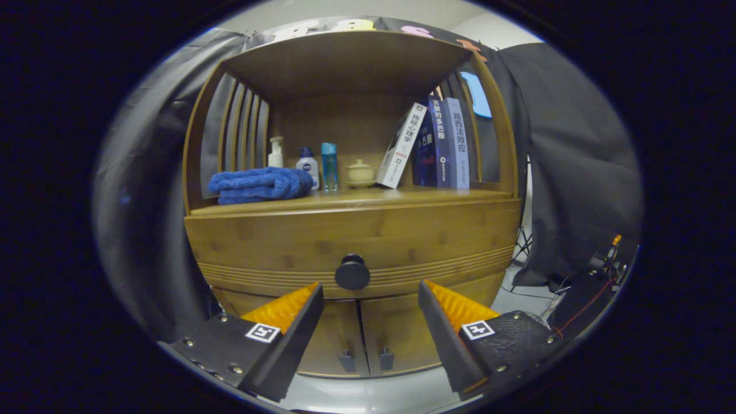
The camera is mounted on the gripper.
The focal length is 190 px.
> Compare the small cream lidded jar at <360, 173> with the folded blue towel at <259, 184>: which one is closer to the camera?
The folded blue towel.
> How far apart are the white pump bottle at <276, 153> and the bench at <402, 196> in real space, point to point? In inches, please.
16.0 in.
> For the log: distance between the small cream lidded jar at <360, 173> and the slim blue bottle at <328, 167>? In inches, please.
3.5 in.
